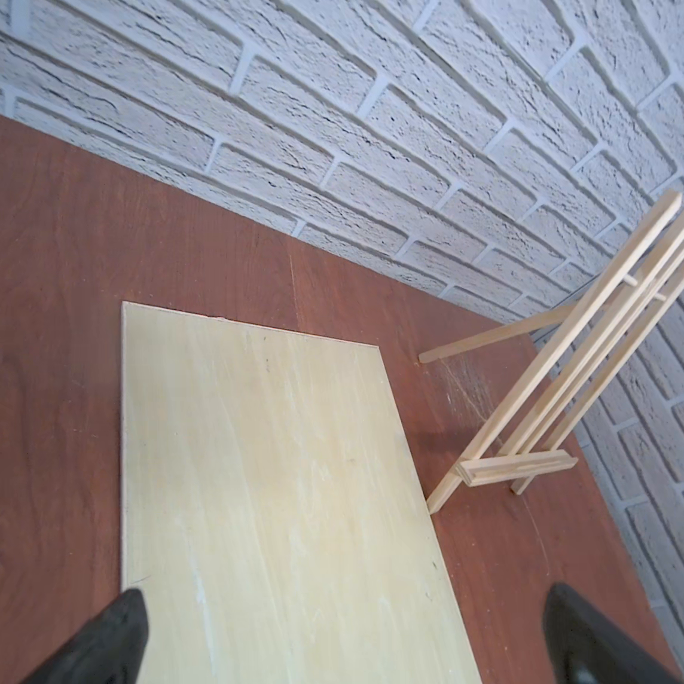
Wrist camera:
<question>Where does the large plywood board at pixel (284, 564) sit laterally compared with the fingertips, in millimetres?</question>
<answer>Left 53 millimetres</answer>
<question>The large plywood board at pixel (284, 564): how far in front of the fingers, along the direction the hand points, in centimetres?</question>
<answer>~16.4 centimetres</answer>
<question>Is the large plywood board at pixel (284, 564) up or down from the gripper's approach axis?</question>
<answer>Down</answer>
